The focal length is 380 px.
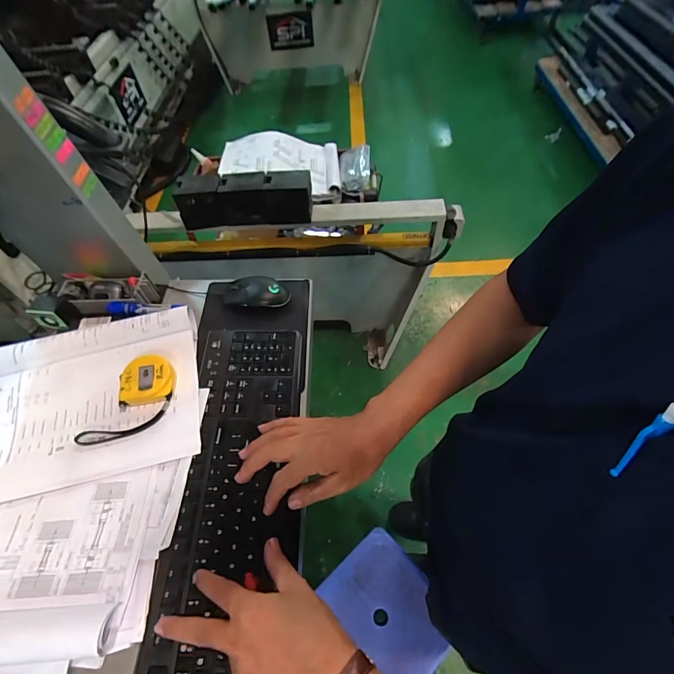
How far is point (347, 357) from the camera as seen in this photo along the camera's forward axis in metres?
1.835

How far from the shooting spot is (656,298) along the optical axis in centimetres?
22.6

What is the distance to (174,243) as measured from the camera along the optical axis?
148.9 cm

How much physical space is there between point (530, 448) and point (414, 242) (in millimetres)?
1182

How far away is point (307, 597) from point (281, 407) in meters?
0.234

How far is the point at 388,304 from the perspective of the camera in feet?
5.770

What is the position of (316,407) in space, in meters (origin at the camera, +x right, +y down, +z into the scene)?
(-0.097, 0.315, 1.696)

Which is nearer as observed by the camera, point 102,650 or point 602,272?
point 602,272

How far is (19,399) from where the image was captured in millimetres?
538

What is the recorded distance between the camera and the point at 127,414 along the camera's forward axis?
52.2 cm

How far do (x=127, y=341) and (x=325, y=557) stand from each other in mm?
1142

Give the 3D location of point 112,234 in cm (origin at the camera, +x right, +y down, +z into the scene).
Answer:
(-38.0, -17.3, 63.2)

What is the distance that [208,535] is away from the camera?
432mm

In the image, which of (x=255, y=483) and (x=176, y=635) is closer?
(x=176, y=635)

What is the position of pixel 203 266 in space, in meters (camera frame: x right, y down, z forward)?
(-0.559, -0.294, 1.564)

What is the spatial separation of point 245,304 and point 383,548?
658mm

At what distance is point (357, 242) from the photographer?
1393mm

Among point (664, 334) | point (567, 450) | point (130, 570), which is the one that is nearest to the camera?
point (664, 334)

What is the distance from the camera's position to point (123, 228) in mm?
647

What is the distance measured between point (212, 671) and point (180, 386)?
0.327m

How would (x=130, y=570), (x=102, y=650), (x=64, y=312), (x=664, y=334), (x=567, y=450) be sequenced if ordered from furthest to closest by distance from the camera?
(x=64, y=312), (x=130, y=570), (x=102, y=650), (x=567, y=450), (x=664, y=334)

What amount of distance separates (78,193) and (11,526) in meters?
0.468
